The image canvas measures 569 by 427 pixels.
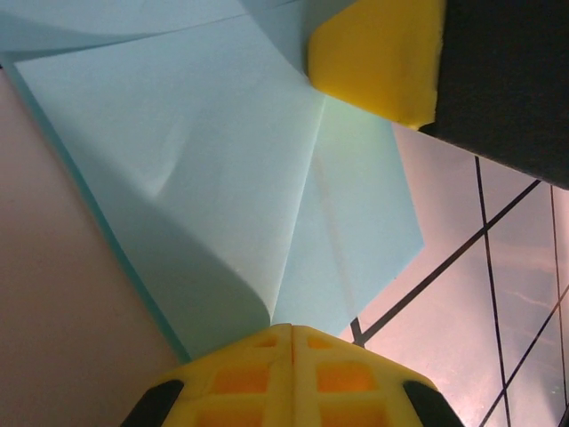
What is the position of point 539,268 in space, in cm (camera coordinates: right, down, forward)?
(16.7, 3.4, 22.6)

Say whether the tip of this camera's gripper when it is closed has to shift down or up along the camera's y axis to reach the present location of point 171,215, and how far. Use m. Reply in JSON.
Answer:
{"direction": "up", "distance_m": 0.034}

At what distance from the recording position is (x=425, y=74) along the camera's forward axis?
0.236 ft

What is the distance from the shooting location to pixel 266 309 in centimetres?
9.5

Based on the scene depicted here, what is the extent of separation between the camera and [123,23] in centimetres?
7.0

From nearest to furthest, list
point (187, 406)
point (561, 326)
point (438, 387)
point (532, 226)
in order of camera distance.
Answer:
point (187, 406), point (438, 387), point (532, 226), point (561, 326)

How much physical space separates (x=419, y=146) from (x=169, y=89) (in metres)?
0.097

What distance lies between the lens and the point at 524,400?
0.722 feet

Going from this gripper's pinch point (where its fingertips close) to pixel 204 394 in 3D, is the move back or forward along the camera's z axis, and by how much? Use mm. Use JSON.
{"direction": "back", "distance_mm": 33}

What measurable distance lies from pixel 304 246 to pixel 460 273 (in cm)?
9.8

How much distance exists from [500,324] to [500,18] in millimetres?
179

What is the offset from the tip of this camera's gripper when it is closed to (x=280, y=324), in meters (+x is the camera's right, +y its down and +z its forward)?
(-0.002, -0.006, -0.002)

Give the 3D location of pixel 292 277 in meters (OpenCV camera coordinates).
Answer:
(0.003, 0.018, 0.100)

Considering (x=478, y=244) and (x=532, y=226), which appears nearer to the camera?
(x=478, y=244)

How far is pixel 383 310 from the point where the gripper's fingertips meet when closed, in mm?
48

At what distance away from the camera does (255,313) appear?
0.306ft

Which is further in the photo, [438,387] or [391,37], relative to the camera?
[438,387]

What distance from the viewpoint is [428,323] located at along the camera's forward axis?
0.481ft

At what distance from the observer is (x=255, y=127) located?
0.296 ft

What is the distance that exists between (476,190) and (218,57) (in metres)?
0.140

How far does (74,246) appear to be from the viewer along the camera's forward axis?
2.64 inches

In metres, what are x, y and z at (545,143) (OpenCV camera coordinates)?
(0.051, -0.014, 0.068)

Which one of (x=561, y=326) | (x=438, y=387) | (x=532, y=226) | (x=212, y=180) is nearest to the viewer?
(x=212, y=180)

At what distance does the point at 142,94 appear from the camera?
7.3 centimetres

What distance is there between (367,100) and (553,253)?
0.238 meters

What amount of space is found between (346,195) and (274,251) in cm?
3.2

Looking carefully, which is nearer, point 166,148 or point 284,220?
point 166,148
